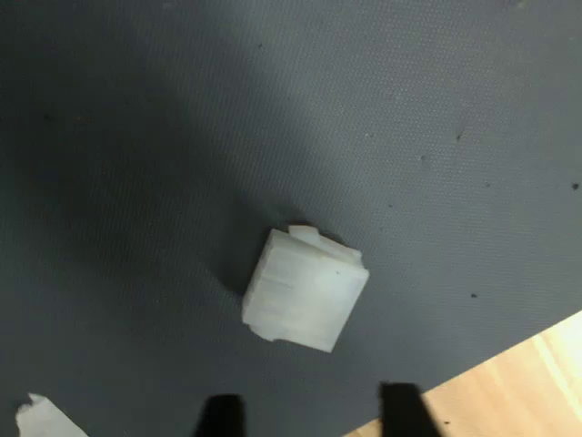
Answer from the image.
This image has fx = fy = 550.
<question>I'd like to know the width of the white terminal. I need it in millimetres. Answer in JSON.</question>
<answer>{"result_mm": 27}</answer>
<question>the depth at the white terminal, in millimetres? Answer in JSON.</question>
<answer>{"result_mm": 137}</answer>
